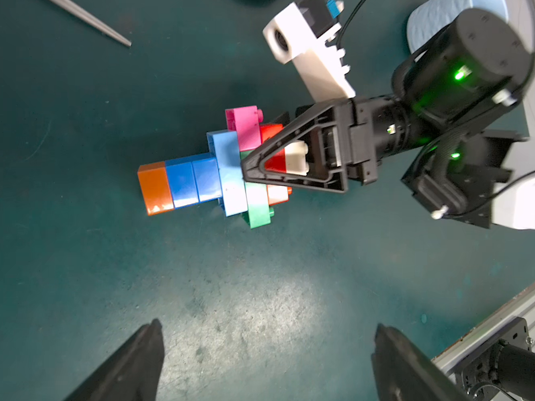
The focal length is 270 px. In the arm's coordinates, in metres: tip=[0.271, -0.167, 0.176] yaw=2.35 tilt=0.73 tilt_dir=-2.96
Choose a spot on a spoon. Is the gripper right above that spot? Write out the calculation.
Spoon: pixel (68, 5)
Spot straight below the gripper: (187, 272)
Gap right in the image ~ -0.099 m
Gap up in the image ~ 0.200 m
Image right, in the arm's axes = (cos(yaw), sin(yaw)) = (cos(2.35), sin(2.35)) = (-0.703, 0.711)
Image up, in the arm's axes = (-sin(yaw), cos(yaw)) = (-0.711, -0.703)
Move = gap right * image right + gap up * image up = -0.099 * (-0.703, 0.711) + 0.200 * (-0.711, -0.703) = (-0.073, -0.211) m
Target = tip + move = (0.271, -0.167) + (-0.073, -0.211) = (0.198, -0.378) m
Distance to move = sqrt((-0.073)**2 + (-0.211)**2) = 0.223 m
Lined up (within 0.02 m)? 0.223 >= 0.02, so no
